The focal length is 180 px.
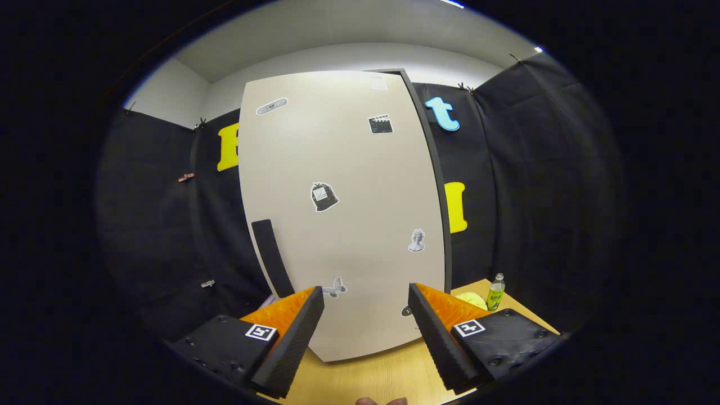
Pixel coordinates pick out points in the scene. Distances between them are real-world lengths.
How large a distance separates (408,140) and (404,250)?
23.3 cm

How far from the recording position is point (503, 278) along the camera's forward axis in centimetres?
87.8

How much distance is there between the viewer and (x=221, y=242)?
0.685m

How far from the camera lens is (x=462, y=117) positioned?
2.815ft

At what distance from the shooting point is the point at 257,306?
693mm

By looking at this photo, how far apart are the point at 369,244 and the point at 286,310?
21.6cm

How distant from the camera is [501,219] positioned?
0.908 meters

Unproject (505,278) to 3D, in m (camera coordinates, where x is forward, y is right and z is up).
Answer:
(0.860, 0.917, -0.510)

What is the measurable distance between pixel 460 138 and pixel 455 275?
3.073ft

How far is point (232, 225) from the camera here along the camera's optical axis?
70.9 cm

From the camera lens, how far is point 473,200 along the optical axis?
919 mm

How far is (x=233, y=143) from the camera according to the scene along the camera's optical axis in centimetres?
72.5

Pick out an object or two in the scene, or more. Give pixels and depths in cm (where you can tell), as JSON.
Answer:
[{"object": "dark vertical handle", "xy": [271, 257]}, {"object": "wooden tabletop", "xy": [383, 377]}, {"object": "shoe cabinet", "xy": [343, 214]}, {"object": "green drink bottle", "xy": [495, 292], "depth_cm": 48.9}]

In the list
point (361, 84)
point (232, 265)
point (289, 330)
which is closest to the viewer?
point (289, 330)

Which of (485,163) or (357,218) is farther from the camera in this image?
(485,163)

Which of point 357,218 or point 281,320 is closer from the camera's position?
point 281,320

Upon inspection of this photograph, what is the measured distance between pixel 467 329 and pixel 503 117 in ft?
3.869

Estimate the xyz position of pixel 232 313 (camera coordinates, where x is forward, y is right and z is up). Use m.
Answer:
(0.625, -0.702, -0.630)
